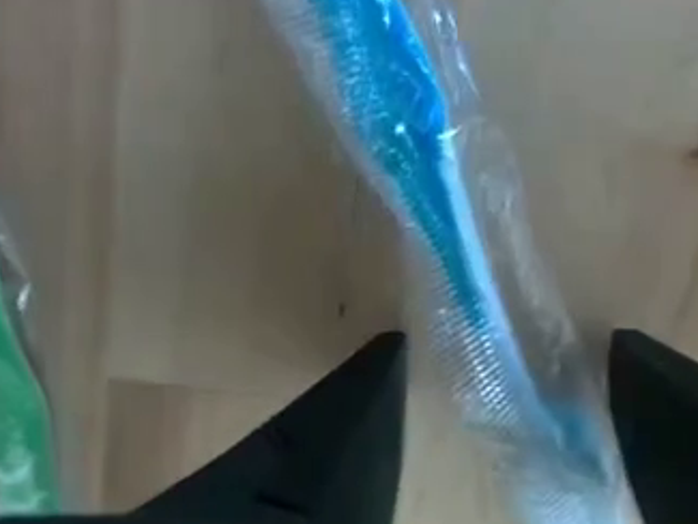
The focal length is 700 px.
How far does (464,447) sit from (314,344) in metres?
0.027

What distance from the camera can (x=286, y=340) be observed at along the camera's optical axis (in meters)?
0.099

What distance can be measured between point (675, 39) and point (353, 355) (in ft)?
0.199

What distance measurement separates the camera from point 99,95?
0.090 m

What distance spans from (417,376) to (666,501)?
3.6 centimetres

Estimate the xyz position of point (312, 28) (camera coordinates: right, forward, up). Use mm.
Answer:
(-4, 85, 28)

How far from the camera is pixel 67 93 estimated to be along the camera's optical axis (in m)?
0.090

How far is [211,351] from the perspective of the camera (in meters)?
0.100

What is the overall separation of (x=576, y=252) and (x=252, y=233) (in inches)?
1.70

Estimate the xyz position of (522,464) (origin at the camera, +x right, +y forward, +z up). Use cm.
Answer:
(2.6, 10.1, -3.0)

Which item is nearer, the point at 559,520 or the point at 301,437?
the point at 301,437

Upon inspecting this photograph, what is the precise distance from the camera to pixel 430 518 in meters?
0.106

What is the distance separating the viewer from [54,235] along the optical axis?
0.096m

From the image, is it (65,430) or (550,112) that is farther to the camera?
(65,430)

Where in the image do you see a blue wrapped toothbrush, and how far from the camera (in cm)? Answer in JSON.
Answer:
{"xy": [413, 125], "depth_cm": 8.6}

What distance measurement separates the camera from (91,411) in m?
0.104

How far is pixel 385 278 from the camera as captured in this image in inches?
3.72
